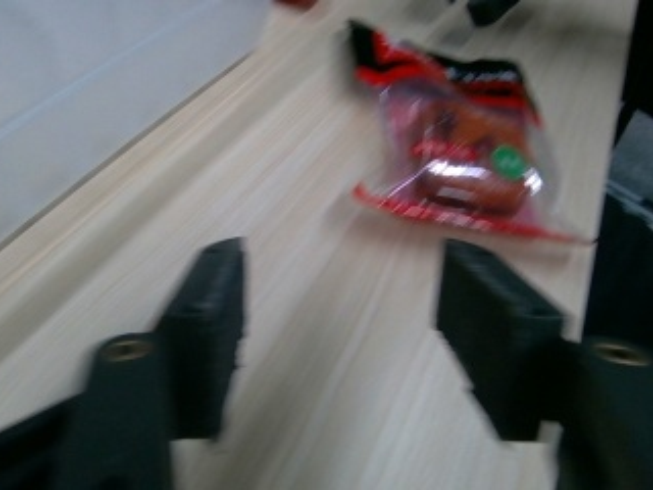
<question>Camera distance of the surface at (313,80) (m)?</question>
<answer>approximately 0.236 m</answer>
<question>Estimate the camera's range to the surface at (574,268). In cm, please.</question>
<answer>approximately 21.2 cm</answer>
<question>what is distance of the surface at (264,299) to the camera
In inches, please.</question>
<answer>approximately 6.4 in</answer>
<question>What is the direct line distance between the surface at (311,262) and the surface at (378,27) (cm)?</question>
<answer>approximately 18.2 cm</answer>
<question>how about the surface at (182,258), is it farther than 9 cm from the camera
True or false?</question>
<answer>true</answer>
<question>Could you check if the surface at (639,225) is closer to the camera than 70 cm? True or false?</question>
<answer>true</answer>
